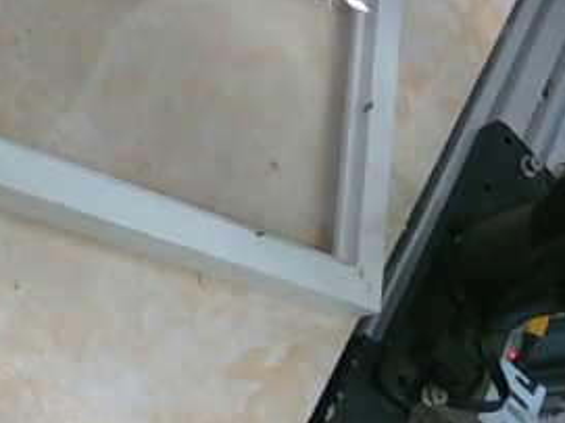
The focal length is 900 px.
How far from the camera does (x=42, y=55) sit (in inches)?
16.05

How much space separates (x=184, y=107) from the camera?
448 mm

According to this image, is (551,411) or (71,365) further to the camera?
(551,411)

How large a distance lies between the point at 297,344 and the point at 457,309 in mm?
105

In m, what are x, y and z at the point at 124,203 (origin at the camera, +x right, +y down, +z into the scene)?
(-0.069, -0.003, 0.386)

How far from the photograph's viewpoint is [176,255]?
407 mm

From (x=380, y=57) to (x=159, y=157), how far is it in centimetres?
14.8

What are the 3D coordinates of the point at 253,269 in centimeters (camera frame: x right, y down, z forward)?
(-1.5, 2.7, 41.8)

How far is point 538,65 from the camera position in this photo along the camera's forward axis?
2.078ft

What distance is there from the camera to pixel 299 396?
444 mm

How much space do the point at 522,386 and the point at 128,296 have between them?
260mm

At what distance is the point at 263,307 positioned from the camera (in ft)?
1.46

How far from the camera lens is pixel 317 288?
1.439 feet

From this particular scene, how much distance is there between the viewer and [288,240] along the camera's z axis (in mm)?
465

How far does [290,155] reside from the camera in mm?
482

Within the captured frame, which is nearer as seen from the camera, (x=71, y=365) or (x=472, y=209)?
(x=71, y=365)

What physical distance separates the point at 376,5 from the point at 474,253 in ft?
0.49

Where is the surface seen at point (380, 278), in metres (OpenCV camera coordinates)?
(0.047, 0.034, 0.464)

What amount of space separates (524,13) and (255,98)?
0.811ft

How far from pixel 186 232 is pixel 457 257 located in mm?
176
